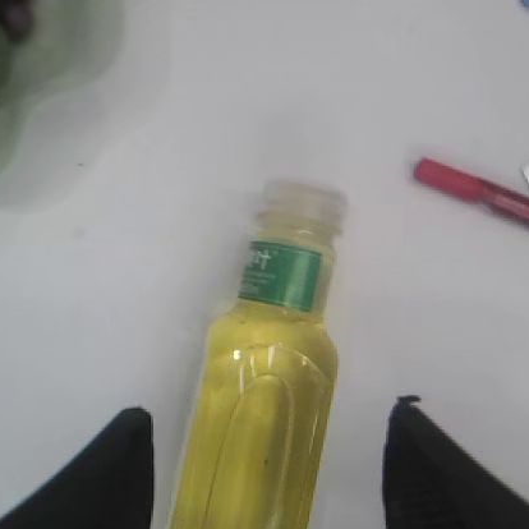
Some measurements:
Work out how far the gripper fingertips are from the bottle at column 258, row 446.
0.151 metres away.
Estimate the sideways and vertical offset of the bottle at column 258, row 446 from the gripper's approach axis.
It's 0.003 metres to the left and 0.087 metres down.
